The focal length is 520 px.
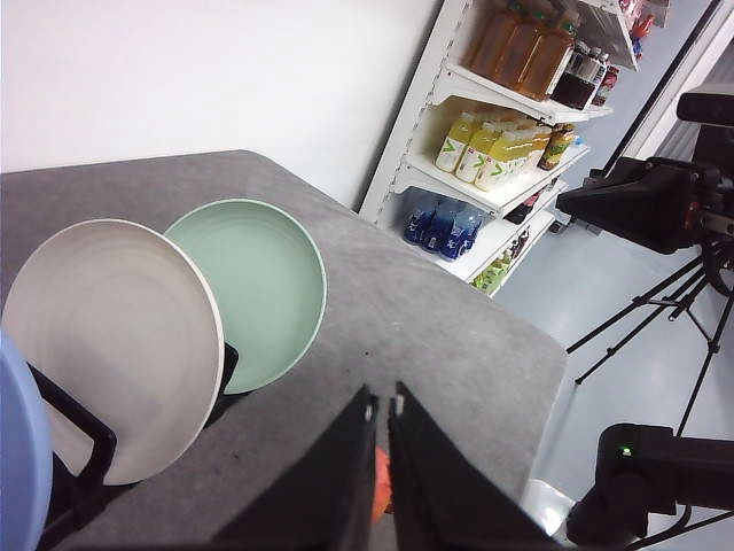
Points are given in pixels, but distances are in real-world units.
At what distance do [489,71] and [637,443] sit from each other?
1.439 meters

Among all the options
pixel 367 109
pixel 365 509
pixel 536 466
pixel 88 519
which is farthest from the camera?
pixel 367 109

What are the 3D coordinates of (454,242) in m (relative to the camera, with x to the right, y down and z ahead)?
(0.272, -0.118, 1.940)

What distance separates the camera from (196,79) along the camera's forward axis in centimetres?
94.5

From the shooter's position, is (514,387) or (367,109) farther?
(367,109)

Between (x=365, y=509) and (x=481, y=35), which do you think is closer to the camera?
(x=365, y=509)

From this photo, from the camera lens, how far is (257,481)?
485 millimetres

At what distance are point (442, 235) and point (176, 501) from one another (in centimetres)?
159.6

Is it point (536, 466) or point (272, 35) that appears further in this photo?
point (272, 35)

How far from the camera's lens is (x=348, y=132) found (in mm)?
1504

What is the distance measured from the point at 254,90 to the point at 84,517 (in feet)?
2.945

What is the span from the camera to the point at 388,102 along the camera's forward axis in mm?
1603

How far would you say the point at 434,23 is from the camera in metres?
1.570

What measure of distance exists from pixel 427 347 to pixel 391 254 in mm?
271

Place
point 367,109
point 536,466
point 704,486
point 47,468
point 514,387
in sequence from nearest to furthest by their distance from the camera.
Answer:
point 47,468, point 704,486, point 536,466, point 514,387, point 367,109

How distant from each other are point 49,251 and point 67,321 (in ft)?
0.199

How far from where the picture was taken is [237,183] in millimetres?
1005

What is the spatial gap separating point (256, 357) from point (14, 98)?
1.644 feet

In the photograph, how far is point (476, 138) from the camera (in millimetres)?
1655

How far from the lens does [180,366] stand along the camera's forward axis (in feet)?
1.375

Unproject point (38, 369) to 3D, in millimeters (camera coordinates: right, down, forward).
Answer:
(-292, 80, 445)

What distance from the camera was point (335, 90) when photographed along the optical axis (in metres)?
1.330

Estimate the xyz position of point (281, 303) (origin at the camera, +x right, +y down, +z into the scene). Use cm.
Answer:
(-10.7, 3.1, 55.5)
